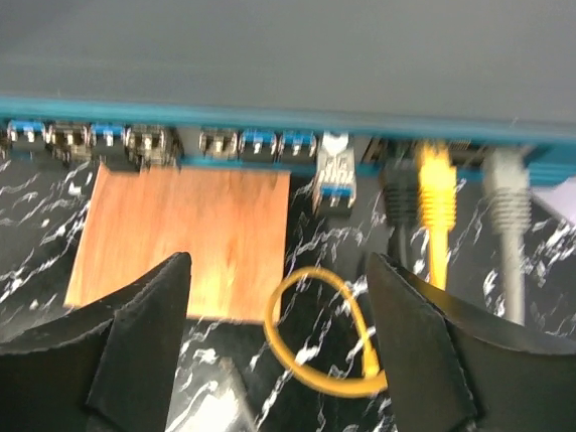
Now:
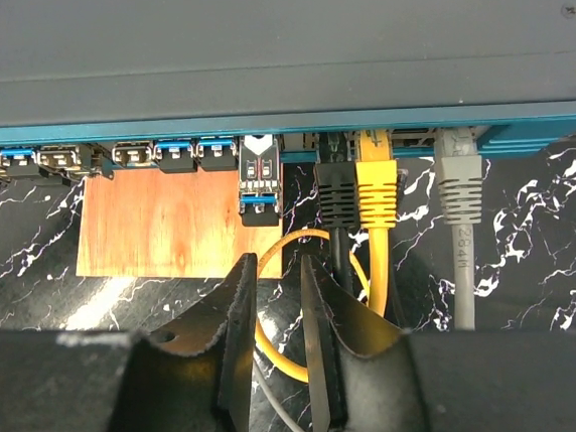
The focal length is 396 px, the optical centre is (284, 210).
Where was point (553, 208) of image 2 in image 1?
[539, 273]
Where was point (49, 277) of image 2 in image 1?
[34, 304]
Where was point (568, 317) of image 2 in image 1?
hidden
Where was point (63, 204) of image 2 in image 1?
[61, 230]
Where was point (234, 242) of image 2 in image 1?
[233, 283]
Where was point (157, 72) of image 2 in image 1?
[252, 70]
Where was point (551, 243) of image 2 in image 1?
[539, 305]
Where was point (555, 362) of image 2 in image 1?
on the gripper
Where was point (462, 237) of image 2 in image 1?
[514, 241]
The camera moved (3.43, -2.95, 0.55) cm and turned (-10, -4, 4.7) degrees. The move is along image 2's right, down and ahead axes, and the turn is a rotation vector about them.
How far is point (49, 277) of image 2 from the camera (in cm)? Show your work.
Match in image 1: (34, 304)
Lens distortion: small
Corrected for the turn = (34, 304) rotated by (10, 4, -4.7) degrees = (83, 249)
Shift in x = 83 - 49 = 34 px
Pixels from centre = 83 - 284 = -201 px
Depth = (focal length × move right - pixels from centre × move ahead) / shift = (396 × 3.43 - (-201) × 0.55) / 34 = (1358.28 - (-110.55)) / 34 = 1468.83 / 34 = 43.2 cm
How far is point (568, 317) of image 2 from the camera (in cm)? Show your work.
Match in image 1: hidden, so can't triangulate
Depth ≈ 42.3 cm
